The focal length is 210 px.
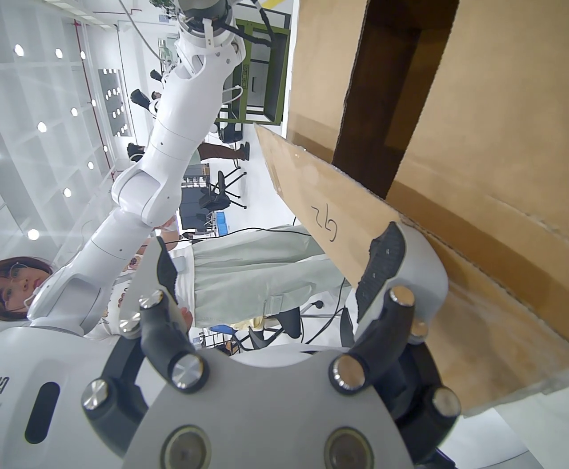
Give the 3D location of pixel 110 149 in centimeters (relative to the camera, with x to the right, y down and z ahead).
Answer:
(-443.8, -204.8, 542.5)

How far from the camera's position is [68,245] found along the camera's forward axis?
13.587 feet

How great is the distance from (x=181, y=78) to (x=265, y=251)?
669 millimetres

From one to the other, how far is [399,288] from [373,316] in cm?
1.4

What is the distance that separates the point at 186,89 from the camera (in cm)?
31.1

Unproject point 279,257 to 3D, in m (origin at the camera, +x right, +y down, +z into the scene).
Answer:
(0.007, 0.133, 0.902)

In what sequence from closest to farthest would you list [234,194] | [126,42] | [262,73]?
[262,73], [234,194], [126,42]

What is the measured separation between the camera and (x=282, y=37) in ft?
4.682

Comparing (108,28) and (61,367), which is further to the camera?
(108,28)

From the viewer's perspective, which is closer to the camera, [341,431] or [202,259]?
[341,431]

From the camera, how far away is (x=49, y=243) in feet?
12.508

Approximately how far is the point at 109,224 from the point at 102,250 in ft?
0.177

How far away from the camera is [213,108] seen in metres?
0.340

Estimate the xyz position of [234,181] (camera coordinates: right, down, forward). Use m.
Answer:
(-0.697, -0.709, 3.402)

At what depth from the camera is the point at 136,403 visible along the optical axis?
2.43 inches

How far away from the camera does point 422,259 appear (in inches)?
3.10

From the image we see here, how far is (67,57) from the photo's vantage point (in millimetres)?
4096

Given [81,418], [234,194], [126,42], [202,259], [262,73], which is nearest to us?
[81,418]

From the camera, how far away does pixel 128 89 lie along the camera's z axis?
4884 millimetres

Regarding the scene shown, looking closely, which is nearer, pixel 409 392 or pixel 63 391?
pixel 409 392

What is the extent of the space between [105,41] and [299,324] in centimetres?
714.6

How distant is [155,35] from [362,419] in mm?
6866

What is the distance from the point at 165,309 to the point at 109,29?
7296 millimetres
